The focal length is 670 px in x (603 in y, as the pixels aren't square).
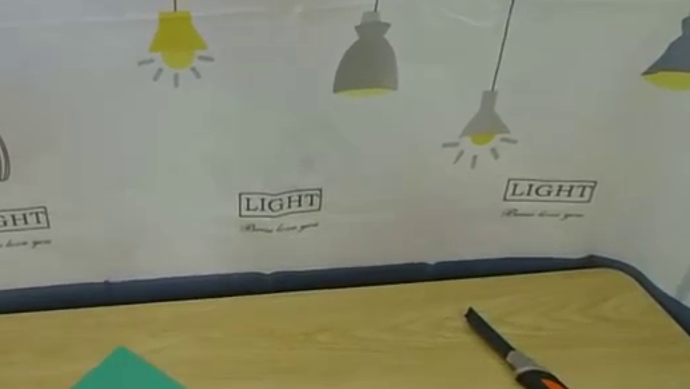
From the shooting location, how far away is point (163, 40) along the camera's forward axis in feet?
1.881

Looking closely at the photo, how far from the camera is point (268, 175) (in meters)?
0.702

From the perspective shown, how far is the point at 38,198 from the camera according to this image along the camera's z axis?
642 mm

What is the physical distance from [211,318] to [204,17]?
35.7 cm

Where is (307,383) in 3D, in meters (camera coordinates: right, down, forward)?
(-0.040, 0.196, 0.669)

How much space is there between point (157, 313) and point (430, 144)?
353mm

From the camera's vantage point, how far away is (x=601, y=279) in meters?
0.858

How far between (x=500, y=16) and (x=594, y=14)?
83 mm

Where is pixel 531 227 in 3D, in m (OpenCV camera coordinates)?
(0.199, 0.036, 0.824)

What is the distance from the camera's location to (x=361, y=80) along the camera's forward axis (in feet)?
2.197

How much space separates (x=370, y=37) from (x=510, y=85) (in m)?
0.157

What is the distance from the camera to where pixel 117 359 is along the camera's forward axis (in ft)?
2.170

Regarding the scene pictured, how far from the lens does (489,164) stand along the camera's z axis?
30.12 inches

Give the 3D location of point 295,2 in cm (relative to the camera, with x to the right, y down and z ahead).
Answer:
(-4.3, -19.2, 59.6)

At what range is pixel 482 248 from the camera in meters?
0.833

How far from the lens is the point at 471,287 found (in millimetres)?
837
